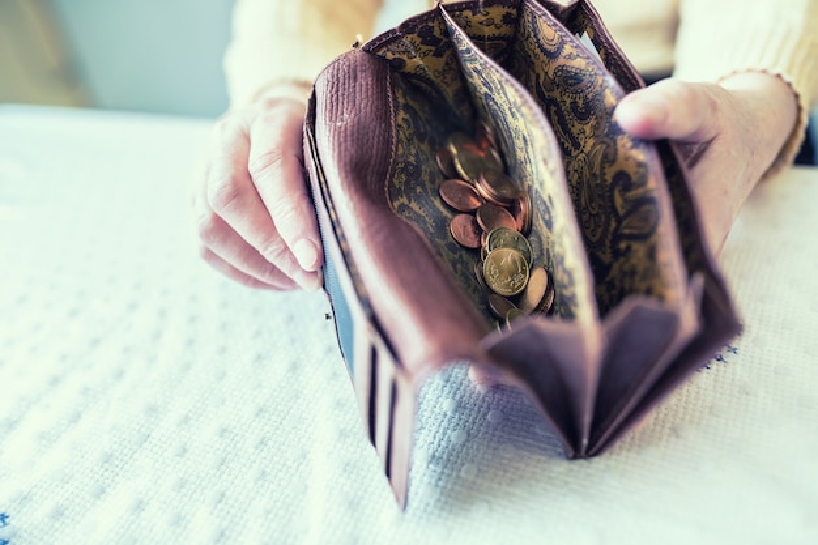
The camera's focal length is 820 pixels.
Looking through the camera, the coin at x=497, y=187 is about 342 millimetres away.
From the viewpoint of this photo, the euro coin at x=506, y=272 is 316 millimetres away.
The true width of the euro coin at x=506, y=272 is 19 millimetres.
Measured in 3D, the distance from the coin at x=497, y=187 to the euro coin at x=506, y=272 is 44 millimetres.
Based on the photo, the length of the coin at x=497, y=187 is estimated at 19 millimetres.
